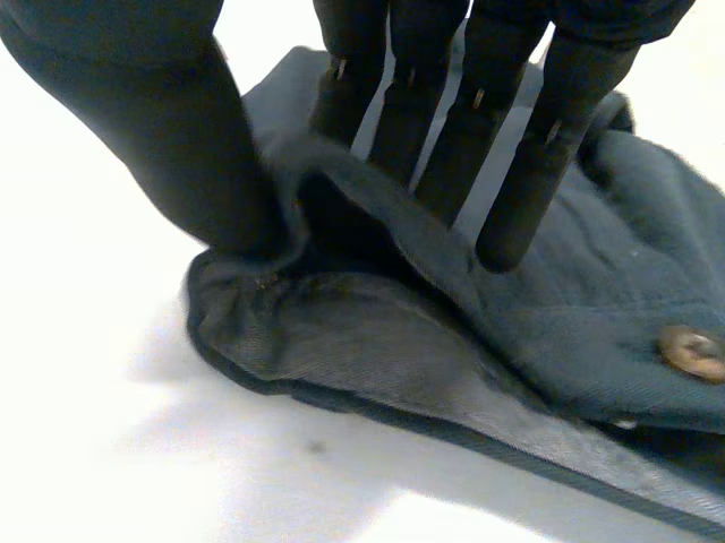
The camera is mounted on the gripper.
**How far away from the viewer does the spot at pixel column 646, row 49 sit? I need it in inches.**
Approximately 26.3 inches.

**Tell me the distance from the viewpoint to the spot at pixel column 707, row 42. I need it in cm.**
Somewhere near 60.2 centimetres.

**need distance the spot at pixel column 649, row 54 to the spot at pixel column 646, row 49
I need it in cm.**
Roughly 1.2 centimetres.

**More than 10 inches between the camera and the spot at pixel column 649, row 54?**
yep

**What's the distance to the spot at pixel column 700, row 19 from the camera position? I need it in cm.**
The depth is 61.0 centimetres.

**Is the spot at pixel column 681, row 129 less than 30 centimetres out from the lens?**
nope

